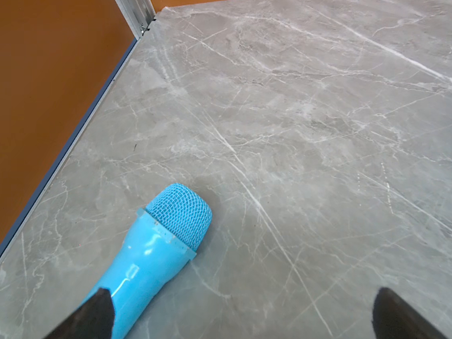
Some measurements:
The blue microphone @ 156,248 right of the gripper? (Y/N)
N
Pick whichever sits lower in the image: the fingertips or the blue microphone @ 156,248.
the fingertips
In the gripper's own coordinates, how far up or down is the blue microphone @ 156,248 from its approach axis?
down: 3.7 cm
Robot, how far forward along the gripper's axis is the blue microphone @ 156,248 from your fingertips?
6.2 cm
